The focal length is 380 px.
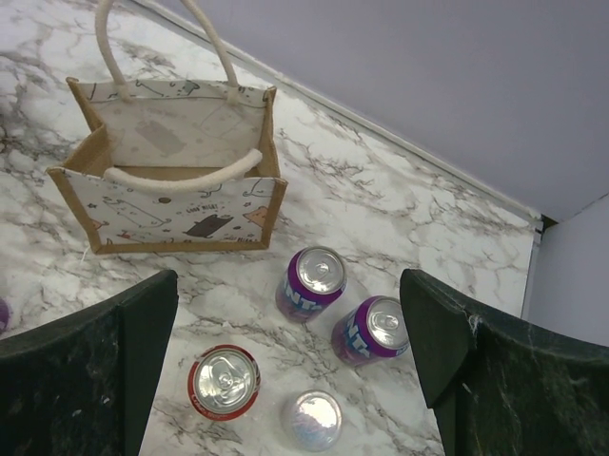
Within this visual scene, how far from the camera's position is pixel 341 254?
53.5cm

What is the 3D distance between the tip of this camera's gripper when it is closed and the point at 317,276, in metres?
0.241

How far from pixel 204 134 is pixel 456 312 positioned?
0.448 metres

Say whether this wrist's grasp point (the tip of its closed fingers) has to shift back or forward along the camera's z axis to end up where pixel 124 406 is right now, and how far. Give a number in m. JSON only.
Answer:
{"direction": "back", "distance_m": 0.047}

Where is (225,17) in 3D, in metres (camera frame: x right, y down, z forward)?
(-0.139, -0.363, 0.635)

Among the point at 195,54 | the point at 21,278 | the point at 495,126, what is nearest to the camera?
the point at 21,278

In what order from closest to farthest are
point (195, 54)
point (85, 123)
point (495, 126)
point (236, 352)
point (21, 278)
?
point (236, 352), point (21, 278), point (85, 123), point (495, 126), point (195, 54)

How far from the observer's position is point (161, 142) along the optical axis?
1.594 ft

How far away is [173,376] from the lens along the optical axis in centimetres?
42.0

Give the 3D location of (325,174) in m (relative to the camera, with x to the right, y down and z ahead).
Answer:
(0.031, -0.087, 0.591)

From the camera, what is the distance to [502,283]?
575 millimetres

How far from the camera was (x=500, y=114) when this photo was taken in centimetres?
55.8

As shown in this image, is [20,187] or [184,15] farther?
[184,15]

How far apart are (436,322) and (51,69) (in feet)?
2.212

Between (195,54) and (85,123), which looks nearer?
(85,123)

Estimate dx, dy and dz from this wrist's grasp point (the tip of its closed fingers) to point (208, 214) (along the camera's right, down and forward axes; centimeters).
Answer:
(-10.0, -3.5, 26.3)

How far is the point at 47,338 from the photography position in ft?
0.266

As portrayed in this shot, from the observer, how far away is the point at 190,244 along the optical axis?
0.484 m

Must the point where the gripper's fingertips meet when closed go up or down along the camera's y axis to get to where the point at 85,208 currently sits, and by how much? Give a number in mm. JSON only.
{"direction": "up", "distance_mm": 40}

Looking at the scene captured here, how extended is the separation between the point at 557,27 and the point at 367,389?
1.622 feet

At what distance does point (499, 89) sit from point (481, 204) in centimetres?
19.1

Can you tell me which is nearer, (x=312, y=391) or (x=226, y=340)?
(x=312, y=391)

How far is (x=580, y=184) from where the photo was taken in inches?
23.23

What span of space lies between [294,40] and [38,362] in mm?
638

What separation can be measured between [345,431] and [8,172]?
0.533 m

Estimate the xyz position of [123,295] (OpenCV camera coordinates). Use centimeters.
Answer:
(-5.5, 2.0, 11.2)

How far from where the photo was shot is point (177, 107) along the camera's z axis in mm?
440
